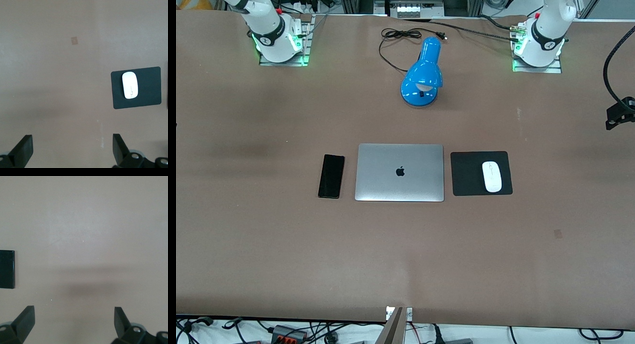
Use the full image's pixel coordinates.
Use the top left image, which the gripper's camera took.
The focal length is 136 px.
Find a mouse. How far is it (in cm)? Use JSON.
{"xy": [130, 85], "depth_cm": 55.0}
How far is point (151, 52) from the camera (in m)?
0.54
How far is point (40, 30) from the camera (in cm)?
53.1
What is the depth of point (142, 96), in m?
0.58
